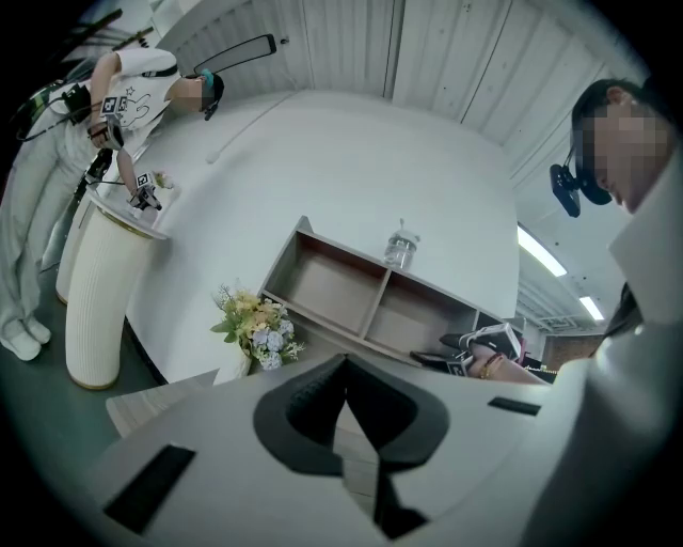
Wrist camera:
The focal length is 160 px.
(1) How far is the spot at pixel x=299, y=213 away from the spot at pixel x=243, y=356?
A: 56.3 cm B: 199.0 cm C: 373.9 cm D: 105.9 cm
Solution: A
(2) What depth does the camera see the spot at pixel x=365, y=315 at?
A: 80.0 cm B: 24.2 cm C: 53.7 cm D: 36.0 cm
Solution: C
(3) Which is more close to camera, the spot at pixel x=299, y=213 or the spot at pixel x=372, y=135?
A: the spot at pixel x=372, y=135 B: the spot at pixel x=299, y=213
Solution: B
